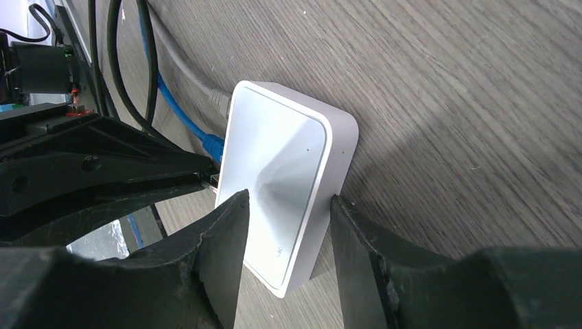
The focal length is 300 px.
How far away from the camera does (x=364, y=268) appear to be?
0.076 m

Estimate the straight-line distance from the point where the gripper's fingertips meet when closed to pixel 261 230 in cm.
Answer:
2.3

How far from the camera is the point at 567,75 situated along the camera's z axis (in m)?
0.088

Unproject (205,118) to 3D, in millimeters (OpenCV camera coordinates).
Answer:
(-65, -35, 221)

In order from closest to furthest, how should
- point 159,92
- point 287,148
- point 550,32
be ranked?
point 550,32 → point 287,148 → point 159,92

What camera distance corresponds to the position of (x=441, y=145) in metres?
0.115

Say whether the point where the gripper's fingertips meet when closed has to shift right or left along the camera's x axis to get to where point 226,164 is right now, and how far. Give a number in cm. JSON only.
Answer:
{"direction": "left", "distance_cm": 3.5}

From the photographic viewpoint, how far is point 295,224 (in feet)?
0.460

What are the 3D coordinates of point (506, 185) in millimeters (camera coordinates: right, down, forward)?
(75, 7, 102)

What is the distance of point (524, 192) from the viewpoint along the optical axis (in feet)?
0.326

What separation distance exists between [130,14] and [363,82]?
263mm

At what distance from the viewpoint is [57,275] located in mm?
34

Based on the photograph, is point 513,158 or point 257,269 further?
point 257,269

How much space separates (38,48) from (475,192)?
0.486 metres

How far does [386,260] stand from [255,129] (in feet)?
0.334

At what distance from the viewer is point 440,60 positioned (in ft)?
0.363

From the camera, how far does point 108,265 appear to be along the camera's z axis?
42mm

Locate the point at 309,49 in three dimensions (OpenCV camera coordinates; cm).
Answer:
(0.8, -5.9, 15.0)

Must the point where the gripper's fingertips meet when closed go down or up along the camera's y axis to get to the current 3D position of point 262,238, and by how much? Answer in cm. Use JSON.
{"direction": "down", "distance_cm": 2.2}

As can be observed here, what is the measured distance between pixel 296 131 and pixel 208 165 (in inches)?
4.08

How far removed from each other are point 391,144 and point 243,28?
0.116 m

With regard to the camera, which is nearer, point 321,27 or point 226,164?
point 321,27

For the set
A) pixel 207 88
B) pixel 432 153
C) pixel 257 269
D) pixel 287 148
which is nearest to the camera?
pixel 432 153

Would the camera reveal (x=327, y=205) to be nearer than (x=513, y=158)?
No

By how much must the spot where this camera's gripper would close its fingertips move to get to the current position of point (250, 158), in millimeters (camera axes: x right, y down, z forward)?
(-19, -20, 6)

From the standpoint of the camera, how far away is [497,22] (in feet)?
0.320
